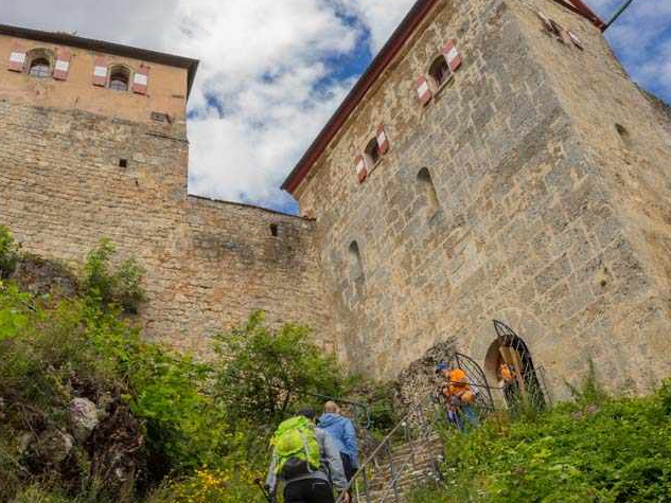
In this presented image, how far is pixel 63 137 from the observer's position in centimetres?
1571

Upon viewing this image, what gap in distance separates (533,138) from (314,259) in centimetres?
691

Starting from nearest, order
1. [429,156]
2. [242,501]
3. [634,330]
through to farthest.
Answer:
[242,501], [634,330], [429,156]

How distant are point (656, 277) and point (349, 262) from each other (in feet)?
24.7

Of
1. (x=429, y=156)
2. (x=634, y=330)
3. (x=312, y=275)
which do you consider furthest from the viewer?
(x=312, y=275)

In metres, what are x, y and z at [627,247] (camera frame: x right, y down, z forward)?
(3.68, -0.05, 9.10)

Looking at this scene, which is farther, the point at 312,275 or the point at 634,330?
the point at 312,275

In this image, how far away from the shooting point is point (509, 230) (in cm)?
1100

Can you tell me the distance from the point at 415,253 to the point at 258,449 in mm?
5207

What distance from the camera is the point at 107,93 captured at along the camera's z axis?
17.1 metres

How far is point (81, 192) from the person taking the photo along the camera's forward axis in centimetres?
1489

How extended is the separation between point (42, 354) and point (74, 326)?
1033 millimetres

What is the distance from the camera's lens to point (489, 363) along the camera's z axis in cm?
1084

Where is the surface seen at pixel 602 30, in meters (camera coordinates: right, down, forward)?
(5.46, -4.53, 14.74)

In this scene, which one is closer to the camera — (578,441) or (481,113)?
(578,441)

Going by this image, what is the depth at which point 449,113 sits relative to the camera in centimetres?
1309

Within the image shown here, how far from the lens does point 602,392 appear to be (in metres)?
8.67

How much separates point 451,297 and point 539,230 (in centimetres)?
215

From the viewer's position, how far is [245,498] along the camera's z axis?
23.8ft

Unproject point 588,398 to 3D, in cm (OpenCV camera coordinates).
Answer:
(302, 176, 857)

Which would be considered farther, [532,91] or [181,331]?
[181,331]

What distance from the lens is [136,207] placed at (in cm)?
1525

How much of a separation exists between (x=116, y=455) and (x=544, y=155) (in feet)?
24.4
